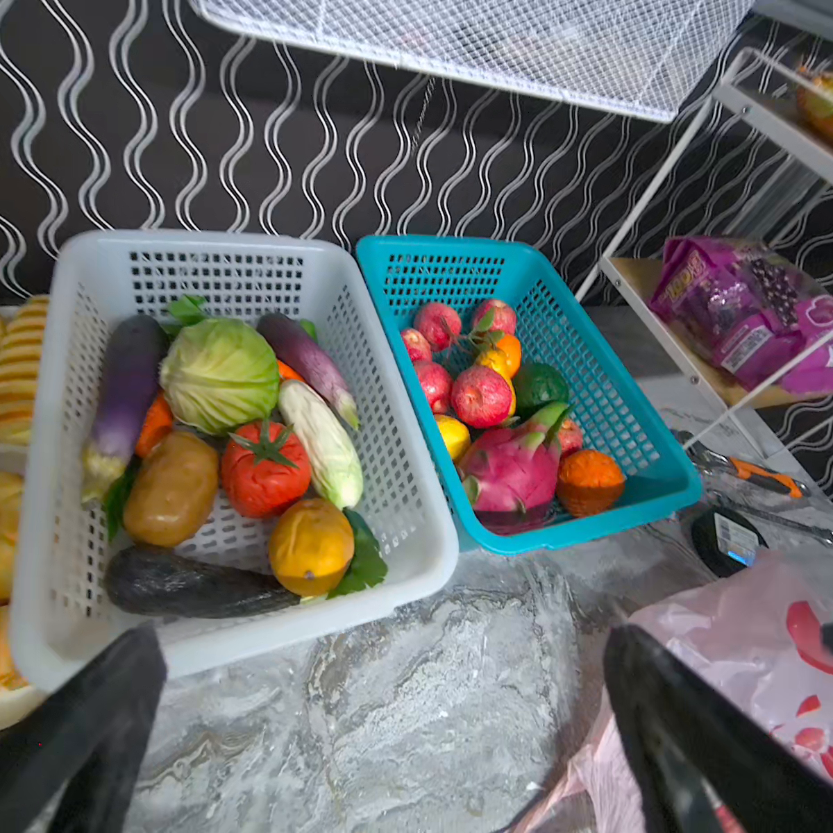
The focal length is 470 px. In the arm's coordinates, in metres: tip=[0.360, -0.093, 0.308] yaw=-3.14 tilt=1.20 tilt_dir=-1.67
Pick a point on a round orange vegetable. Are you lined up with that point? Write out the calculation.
Round orange vegetable: at (312, 545)
Going straight down, the gripper lands at: (267, 781)
Error right in the image ≈ 0.005 m
Error up in the image ≈ 0.119 m
Image right, in the arm's axes = (cos(yaw), sin(yaw)) = (cos(-3.14), sin(-3.14)) = (-1.000, -0.002)
Image up, in the arm's axes = (-sin(yaw), cos(yaw)) = (0.002, -1.000)
Move = error right · image right + error up · image up = 0.005 · (-1.000, -0.002) + 0.119 · (0.002, -1.000) = (-0.005, -0.119) m
Target = tip + move = (0.360, -0.093) + (-0.005, -0.119) = (0.355, -0.212) m
Distance to move = √((-0.005)² + (-0.119)²) = 0.119 m
Lined up (within 0.02 m)? 0.119 ≥ 0.02, so no
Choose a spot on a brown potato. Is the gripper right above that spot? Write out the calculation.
Brown potato: at (171, 486)
Going straight down, the gripper lands at: (267, 781)
Error right in the image ≈ -0.100 m
Error up in the image ≈ 0.157 m
Image right, in the arm's axes = (cos(yaw), sin(yaw)) = (cos(-3.14), sin(-3.14)) = (-1.000, -0.002)
Image up, in the arm's axes = (-sin(yaw), cos(yaw)) = (0.002, -1.000)
Move = error right · image right + error up · image up = -0.100 · (-1.000, -0.002) + 0.157 · (0.002, -1.000) = (0.100, -0.157) m
Target = tip + move = (0.360, -0.093) + (0.100, -0.157) = (0.460, -0.250) m
Distance to move = √(0.100² + (-0.157)²) = 0.186 m
Lined up (within 0.02 m)? 0.186 ≥ 0.02, so no
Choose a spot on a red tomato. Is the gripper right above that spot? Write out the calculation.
Red tomato: at (265, 469)
Going straight down, the gripper lands at: (267, 781)
Error right in the image ≈ -0.036 m
Error up in the image ≈ 0.176 m
Image right, in the arm's axes = (cos(yaw), sin(yaw)) = (cos(-3.14), sin(-3.14)) = (-1.000, -0.002)
Image up, in the arm's axes = (-sin(yaw), cos(yaw)) = (0.002, -1.000)
Move = error right · image right + error up · image up = -0.036 · (-1.000, -0.002) + 0.176 · (0.002, -1.000) = (0.036, -0.176) m
Target = tip + move = (0.360, -0.093) + (0.036, -0.176) = (0.396, -0.269) m
Distance to move = √(0.036² + (-0.176)²) = 0.180 m
Lined up (within 0.02 m)? 0.180 ≥ 0.02, so no
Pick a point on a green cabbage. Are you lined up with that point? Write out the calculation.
Green cabbage: at (220, 375)
Going straight down, the gripper lands at: (267, 781)
Error right in the image ≈ -0.084 m
Error up in the image ≈ 0.240 m
Image right, in the arm's axes = (cos(yaw), sin(yaw)) = (cos(-3.14), sin(-3.14)) = (-1.000, -0.002)
Image up, in the arm's axes = (-sin(yaw), cos(yaw)) = (0.002, -1.000)
Move = error right · image right + error up · image up = -0.084 · (-1.000, -0.002) + 0.240 · (0.002, -1.000) = (0.084, -0.240) m
Target = tip + move = (0.360, -0.093) + (0.084, -0.240) = (0.444, -0.333) m
Distance to move = √(0.084² + (-0.240)²) = 0.254 m
Lined up (within 0.02 m)? 0.254 ≥ 0.02, so no
